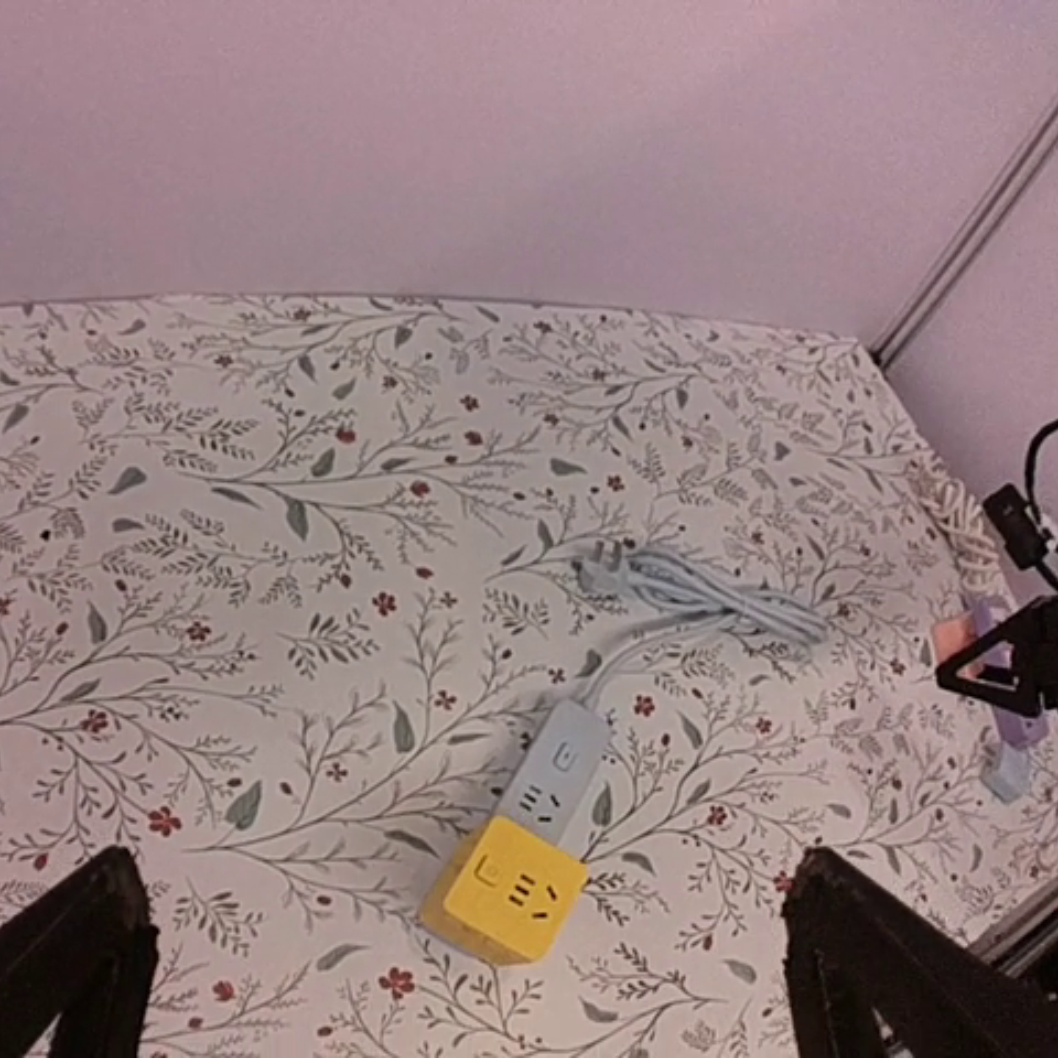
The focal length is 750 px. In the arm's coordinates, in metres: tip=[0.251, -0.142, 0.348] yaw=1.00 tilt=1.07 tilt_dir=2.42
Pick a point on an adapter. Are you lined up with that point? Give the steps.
Adapter: pixel (547, 787)
Where the gripper would land if it went straight down: (300, 959)
Offset right in the picture ≈ 0.139 m
Offset up in the picture ≈ 0.109 m
Picture right, in the arm's axes = (cos(yaw), sin(yaw)) = (cos(1.00), sin(1.00)) = (0.540, 0.841)
Picture up, in the arm's axes = (-sin(yaw), cos(yaw)) = (-0.841, 0.540)
Move = offset right × picture right + offset up × picture up = 0.139 × (0.540, 0.841) + 0.109 × (-0.841, 0.540) = (-0.017, 0.176) m
New position = tip + move = (0.251, -0.142) + (-0.017, 0.176) = (0.234, 0.034) m
Length of the move = √((-0.017)² + 0.176²) = 0.177 m
Lined up (within 0.02 m)? 0.177 ≥ 0.02, so no
